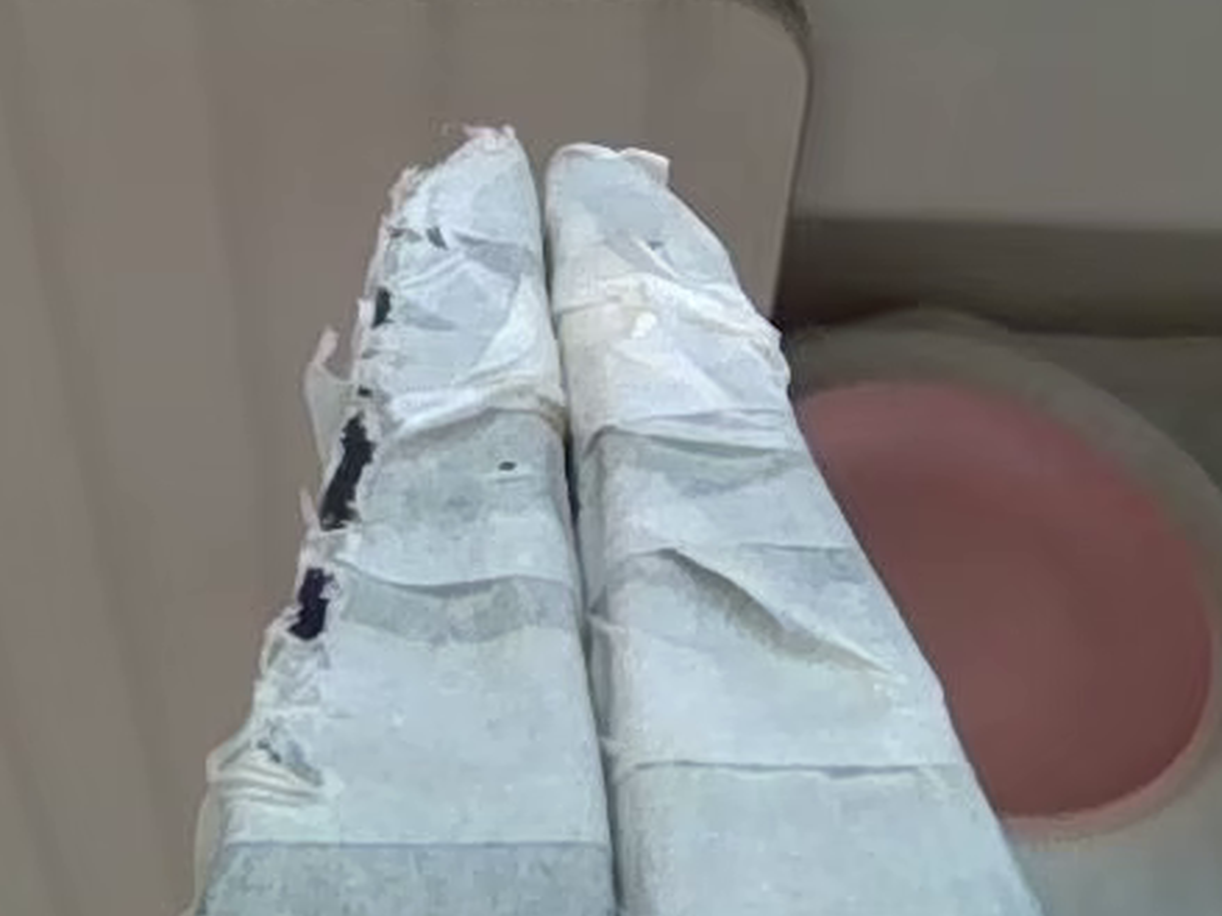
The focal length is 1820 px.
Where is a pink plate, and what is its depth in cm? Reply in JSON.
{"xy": [1034, 555], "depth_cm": 73.8}
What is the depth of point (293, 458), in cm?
45.5
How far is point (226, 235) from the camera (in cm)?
40.1
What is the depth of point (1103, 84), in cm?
36.9
